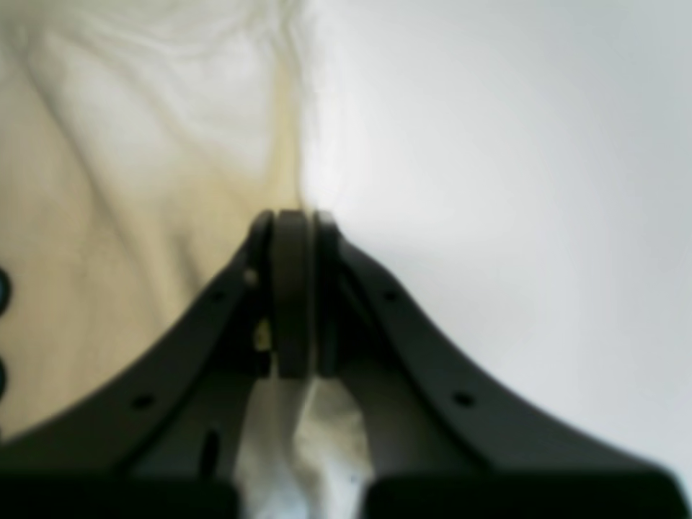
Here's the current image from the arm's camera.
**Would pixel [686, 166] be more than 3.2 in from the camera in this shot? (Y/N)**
Y

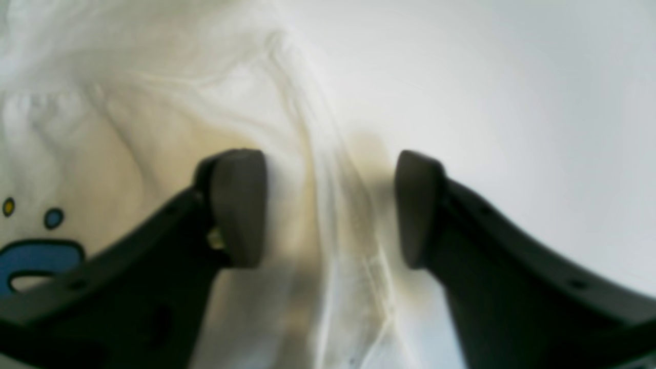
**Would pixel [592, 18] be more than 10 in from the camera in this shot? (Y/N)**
N

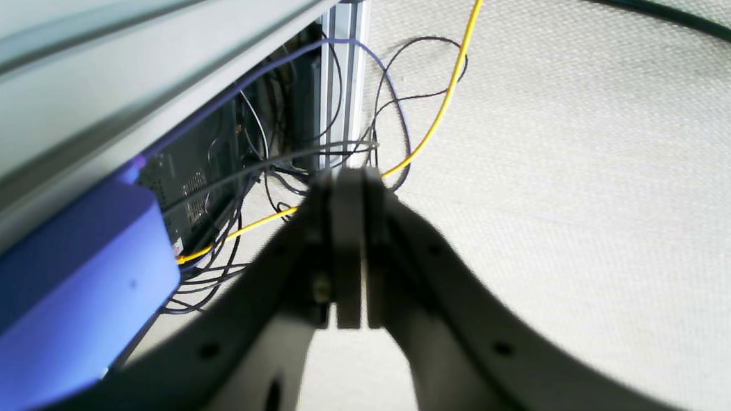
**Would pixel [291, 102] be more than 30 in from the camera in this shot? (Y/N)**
N

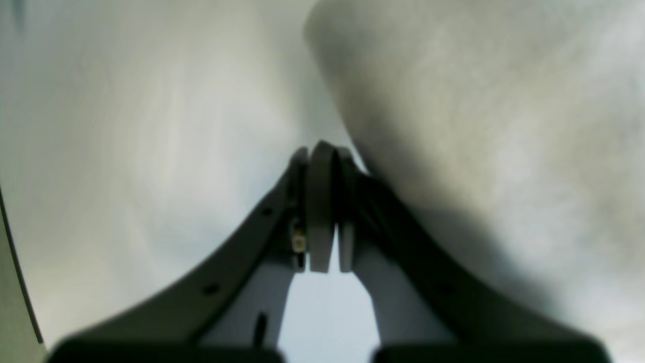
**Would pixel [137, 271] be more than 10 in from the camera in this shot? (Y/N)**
N

